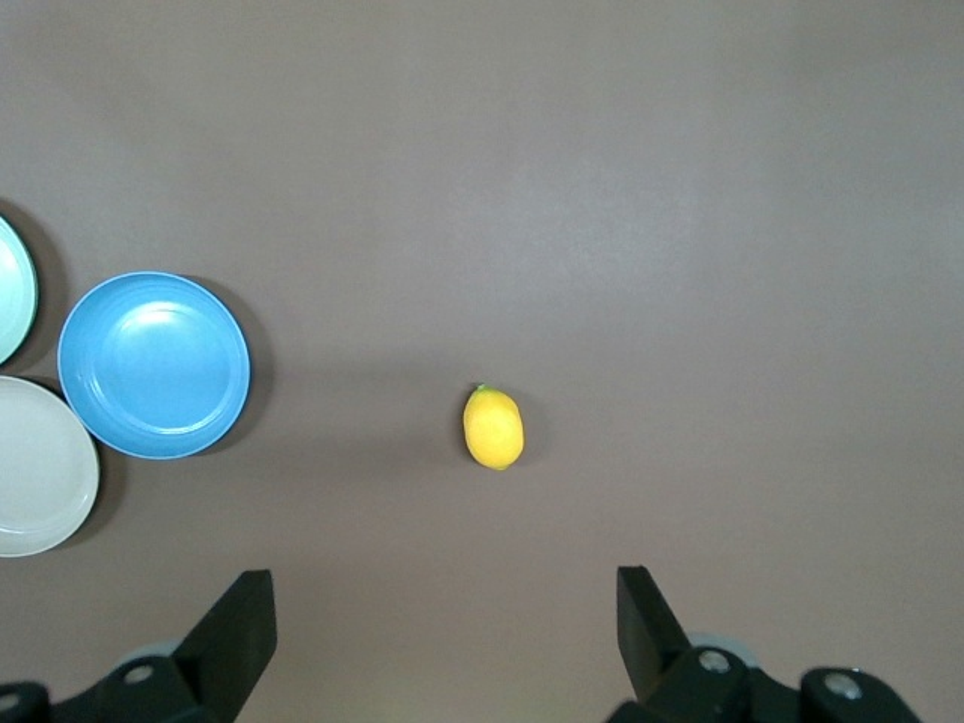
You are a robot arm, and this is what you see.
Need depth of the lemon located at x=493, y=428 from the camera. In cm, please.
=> 57.5 centimeters, roughly.
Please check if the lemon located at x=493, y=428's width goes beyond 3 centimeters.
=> Yes
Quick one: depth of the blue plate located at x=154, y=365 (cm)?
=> About 61.9 centimeters from the camera.
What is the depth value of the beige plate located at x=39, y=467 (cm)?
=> The beige plate located at x=39, y=467 sits about 62.3 centimeters away.
